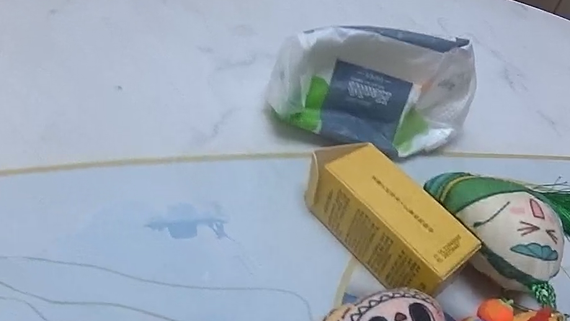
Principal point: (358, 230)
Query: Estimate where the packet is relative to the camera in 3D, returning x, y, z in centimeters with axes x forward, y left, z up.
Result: (23.5, -1.3, 7.4)
